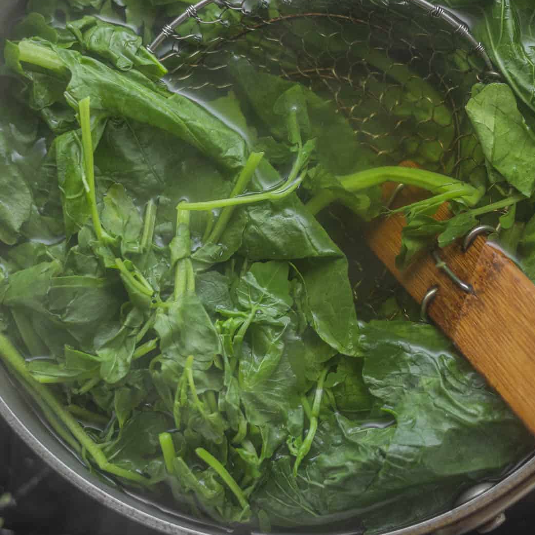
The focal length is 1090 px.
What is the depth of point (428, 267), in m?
0.33
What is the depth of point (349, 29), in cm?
34.3
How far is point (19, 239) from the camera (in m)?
0.33
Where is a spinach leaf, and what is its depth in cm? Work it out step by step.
Position in the image: (139, 101)
Opposite edges: (18, 45), (245, 150)
Apparent size = √((245 − 18)² + (150 − 45)²) = 250 px
Physical size ≈ 7.2 cm
Depth = focal length × physical size / apparent size = 1090 × 7.2 / 250 = 31.4 cm
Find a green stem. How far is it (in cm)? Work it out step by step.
Position in the image: (398, 177)
Opposite edges: (308, 200), (482, 192)
Apparent size = √((482 − 308)² + (200 − 192)²) = 174 px
Physical size ≈ 5.3 cm
Depth = focal length × physical size / apparent size = 1090 × 5.3 / 174 = 33.2 cm
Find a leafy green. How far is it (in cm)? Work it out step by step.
Position in the image: (505, 136)
Opposite edges: (477, 85), (533, 190)
Apparent size = √((533 − 477)² + (190 − 85)²) = 119 px
Physical size ≈ 3.5 cm
Depth = focal length × physical size / apparent size = 1090 × 3.5 / 119 = 32.1 cm
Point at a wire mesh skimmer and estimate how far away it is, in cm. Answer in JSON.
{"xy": [345, 69], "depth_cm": 34.7}
